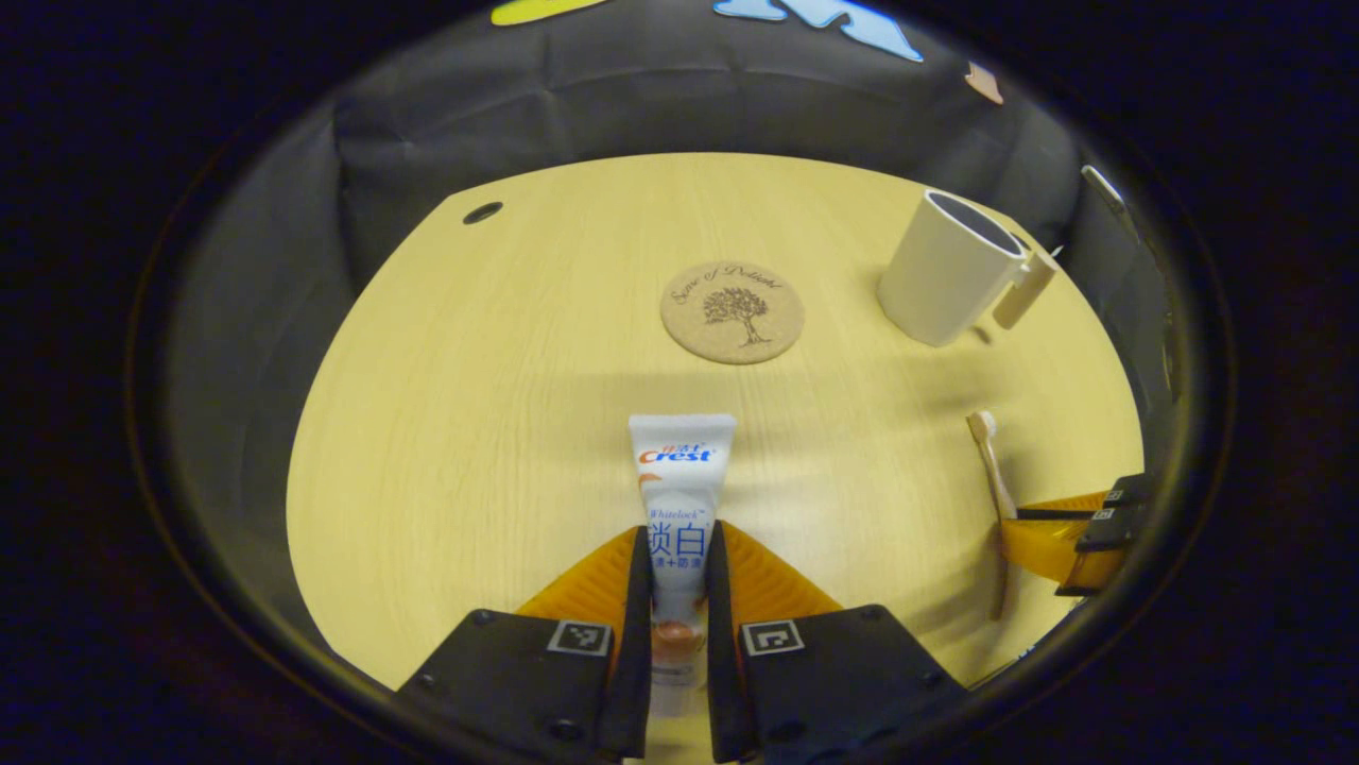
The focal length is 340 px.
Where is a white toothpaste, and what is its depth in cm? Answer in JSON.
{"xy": [682, 522], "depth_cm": 11.4}
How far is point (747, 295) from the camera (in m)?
0.217
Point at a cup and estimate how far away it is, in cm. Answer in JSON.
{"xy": [931, 299], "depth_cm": 17.6}
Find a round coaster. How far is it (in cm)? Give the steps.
Pixel: (728, 301)
Endpoints: (661, 300), (801, 323)
Size in the image = √((801 - 661)² + (323 - 300)²) = 142 px
Real size ≈ 9.2 cm
Distance from the camera = focal length · real size / size in the image = 340 · 9.2 / 142 = 22.0 cm
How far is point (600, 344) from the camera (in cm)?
19.9
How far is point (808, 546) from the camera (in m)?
0.141
